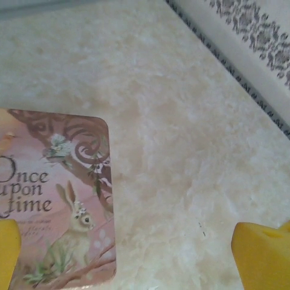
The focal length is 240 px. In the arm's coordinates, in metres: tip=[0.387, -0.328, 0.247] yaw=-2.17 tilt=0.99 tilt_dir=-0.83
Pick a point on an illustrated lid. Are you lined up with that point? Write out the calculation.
Illustrated lid: pixel (25, 193)
Where the gripper would land if lowered vertically: (72, 257)
Gap right in the image ≈ -0.050 m
Gap up in the image ≈ 0.053 m
Image right, in the arm's axes = (cos(yaw), sin(yaw)) = (cos(-2.17), sin(-2.17)) = (-0.564, -0.826)
Image up, in the arm's axes = (-sin(yaw), cos(yaw)) = (0.826, -0.564)
Move = gap right · image right + gap up · image up = -0.050 · (-0.564, -0.826) + 0.053 · (0.826, -0.564) = (0.072, 0.011) m
Goal = tip + move = (0.387, -0.328) + (0.072, 0.011) = (0.459, -0.317) m
Length of the move = √(0.072² + 0.011²) = 0.073 m
Lined up (within 0.02 m)? 0.073 ≥ 0.02, so no
